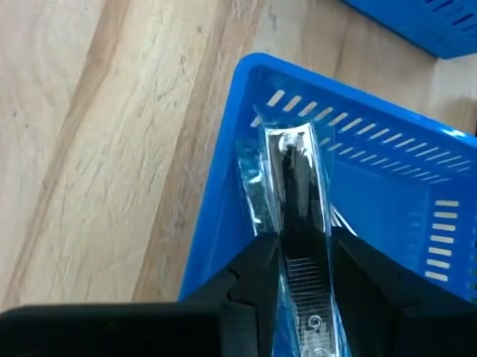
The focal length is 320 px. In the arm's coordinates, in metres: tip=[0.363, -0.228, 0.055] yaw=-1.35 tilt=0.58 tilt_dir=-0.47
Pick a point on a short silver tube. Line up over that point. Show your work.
Short silver tube: pixel (292, 193)
Where the gripper would land: (302, 237)
Offset right in the picture: about -0.006 m
Offset up in the picture: about 0.014 m
Picture right, in the arm's axes = (cos(yaw), sin(yaw)) = (cos(-1.35), sin(-1.35)) = (0.219, -0.976)
Picture up, in the arm's axes = (-sin(yaw), cos(yaw)) = (0.976, 0.219)
Move = offset right * picture right + offset up * picture up = -0.006 * (0.219, -0.976) + 0.014 * (0.976, 0.219) = (0.012, 0.009) m
Goal = tip + move = (0.363, -0.228) + (0.012, 0.009) = (0.375, -0.219) m
Distance to move = sqrt(0.012^2 + 0.009^2) = 0.015 m
Lined up already (within 0.02 m)? 0.015 < 0.02, so yes
